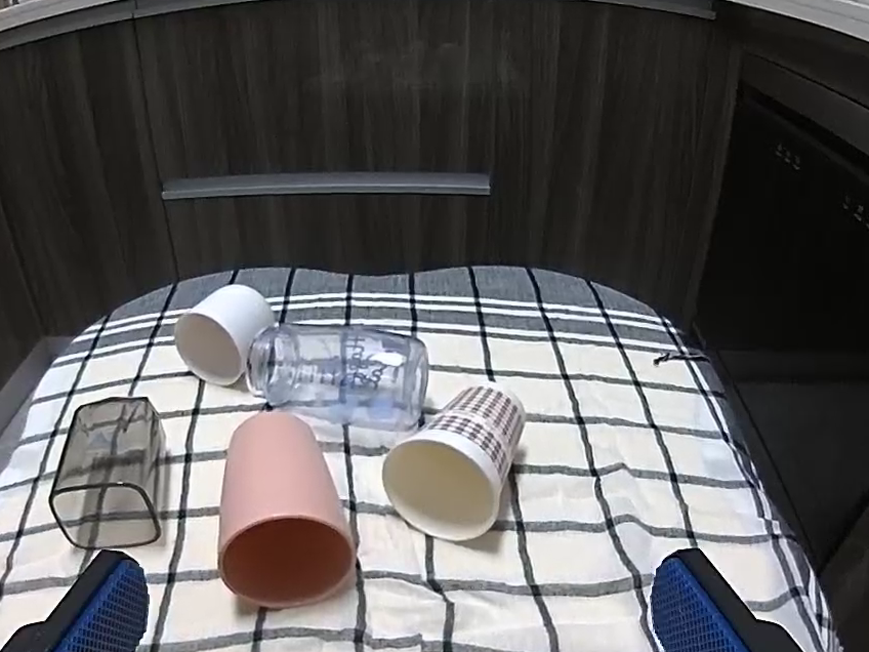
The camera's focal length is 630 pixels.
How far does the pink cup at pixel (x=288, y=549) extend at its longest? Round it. The object referred to as the pink cup at pixel (x=288, y=549) is roughly 12 centimeters long.
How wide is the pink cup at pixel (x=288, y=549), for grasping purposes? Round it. The pink cup at pixel (x=288, y=549) has a width of 7 centimeters.
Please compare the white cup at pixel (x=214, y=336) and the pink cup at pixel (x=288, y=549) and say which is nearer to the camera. Between the white cup at pixel (x=214, y=336) and the pink cup at pixel (x=288, y=549), the one that comes first in depth is the pink cup.
